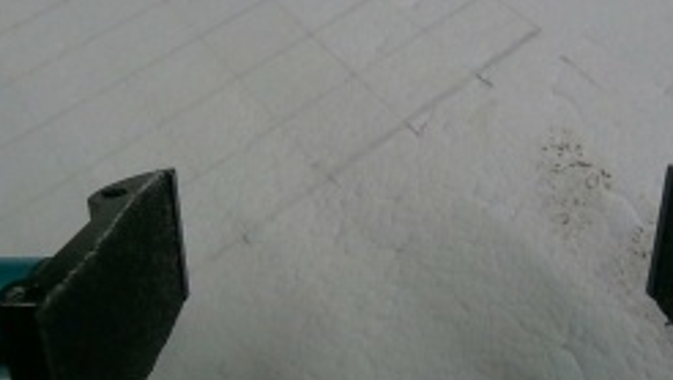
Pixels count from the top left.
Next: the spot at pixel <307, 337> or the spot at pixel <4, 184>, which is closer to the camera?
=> spot at pixel <307, 337>
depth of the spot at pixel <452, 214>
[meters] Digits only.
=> 0.131
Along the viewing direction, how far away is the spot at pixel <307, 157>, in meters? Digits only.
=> 0.141
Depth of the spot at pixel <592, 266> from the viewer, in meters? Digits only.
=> 0.122
